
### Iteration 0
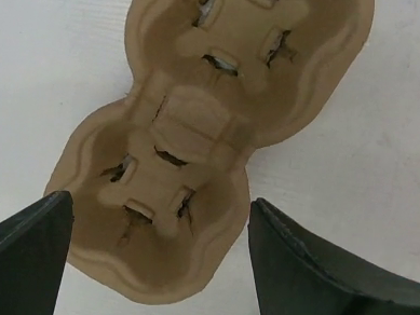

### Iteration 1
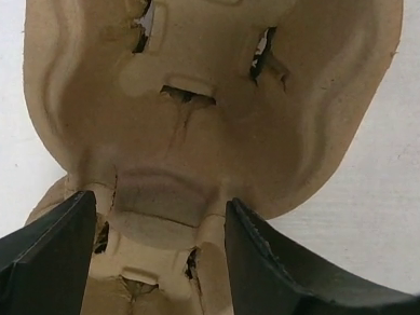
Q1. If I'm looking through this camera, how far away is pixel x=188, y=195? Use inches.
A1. 5.7 inches.

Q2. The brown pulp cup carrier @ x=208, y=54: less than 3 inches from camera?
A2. No.

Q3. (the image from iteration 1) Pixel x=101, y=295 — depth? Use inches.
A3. 8.5 inches.

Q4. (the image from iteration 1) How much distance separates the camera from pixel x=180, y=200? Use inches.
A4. 5.7 inches.

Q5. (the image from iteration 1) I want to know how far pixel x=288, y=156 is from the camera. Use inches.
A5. 5.7 inches.

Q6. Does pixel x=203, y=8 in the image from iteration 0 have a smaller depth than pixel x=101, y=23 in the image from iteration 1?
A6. No.

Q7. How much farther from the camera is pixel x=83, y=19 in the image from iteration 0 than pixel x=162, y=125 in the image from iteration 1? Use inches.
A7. 4.4 inches.

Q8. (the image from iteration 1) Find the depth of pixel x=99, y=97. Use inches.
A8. 6.1 inches.

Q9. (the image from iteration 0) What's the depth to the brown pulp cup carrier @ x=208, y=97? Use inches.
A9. 8.4 inches.

